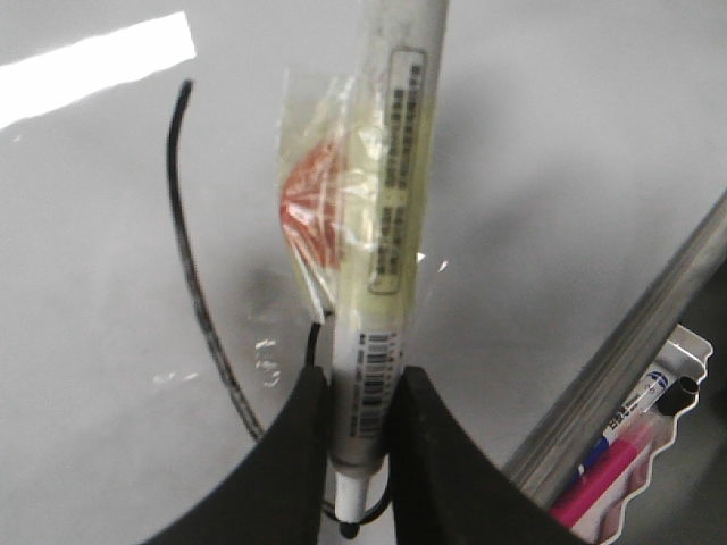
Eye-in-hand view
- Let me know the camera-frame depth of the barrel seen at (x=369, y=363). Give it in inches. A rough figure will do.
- 4 inches
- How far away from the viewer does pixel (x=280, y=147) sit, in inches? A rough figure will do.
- 4 inches
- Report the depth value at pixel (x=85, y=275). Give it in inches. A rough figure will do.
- 5 inches
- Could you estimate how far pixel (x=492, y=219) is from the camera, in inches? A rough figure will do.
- 8 inches
